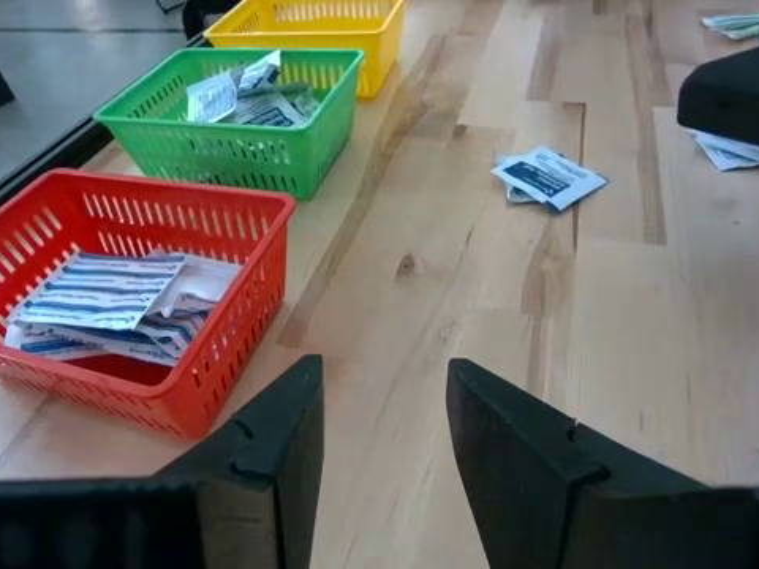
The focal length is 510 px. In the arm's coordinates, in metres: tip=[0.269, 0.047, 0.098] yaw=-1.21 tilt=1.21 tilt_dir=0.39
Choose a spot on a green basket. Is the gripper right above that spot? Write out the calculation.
Green basket: at (277, 158)
Spot straight below the gripper: (397, 563)
Offset right in the picture ~ -0.054 m
Offset up in the picture ~ 0.210 m
Picture right, in the arm's axes = (cos(yaw), sin(yaw)) = (cos(-1.21), sin(-1.21)) = (0.353, -0.936)
Picture up, in the arm's axes = (-sin(yaw), cos(yaw)) = (0.936, 0.353)
Move = offset right * picture right + offset up * picture up = -0.054 * (0.353, -0.936) + 0.210 * (0.936, 0.353) = (0.177, 0.125) m
Target = tip + move = (0.269, 0.047) + (0.177, 0.125) = (0.446, 0.172) m
Length of the move = sqrt(0.177**2 + 0.125**2) = 0.217 m
Lined up (within 0.02 m)? 0.217 >= 0.02, so no
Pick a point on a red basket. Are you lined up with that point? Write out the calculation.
Red basket: at (97, 214)
Spot straight below the gripper: (397, 563)
Offset right in the picture ~ -0.153 m
Offset up in the picture ~ 0.171 m
Picture right, in the arm's axes = (cos(yaw), sin(yaw)) = (cos(-1.21), sin(-1.21)) = (0.353, -0.936)
Picture up, in the arm's axes = (-sin(yaw), cos(yaw)) = (0.936, 0.353)
Move = offset right * picture right + offset up * picture up = -0.153 * (0.353, -0.936) + 0.171 * (0.936, 0.353) = (0.106, 0.204) m
Target = tip + move = (0.269, 0.047) + (0.106, 0.204) = (0.375, 0.251) m
Length of the move = sqrt(0.106**2 + 0.204**2) = 0.230 m
Lined up (within 0.02 m)? 0.230 >= 0.02, so no
